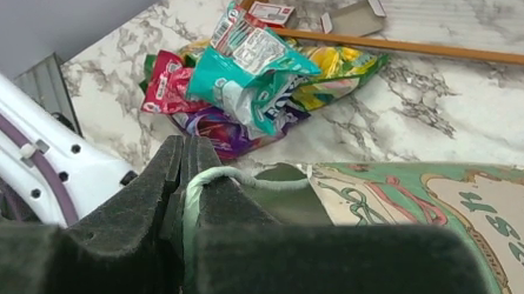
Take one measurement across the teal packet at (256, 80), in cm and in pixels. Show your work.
Physical size ~ 11.1 cm
Edge pixels: (207, 47), (286, 101)
Size in the image = sqrt((286 - 207)**2 + (101 - 47)**2) = 96 px
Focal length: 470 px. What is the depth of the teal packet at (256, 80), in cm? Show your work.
Depth = focal length * physical size / size in the image = 470 * 11.1 / 96 = 54.3 cm
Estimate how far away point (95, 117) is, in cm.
73.2
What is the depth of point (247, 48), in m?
0.520
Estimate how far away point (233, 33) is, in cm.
53.2
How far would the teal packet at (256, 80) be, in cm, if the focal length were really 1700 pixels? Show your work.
Depth = focal length * physical size / size in the image = 1700 * 11.1 / 96 = 196.6 cm
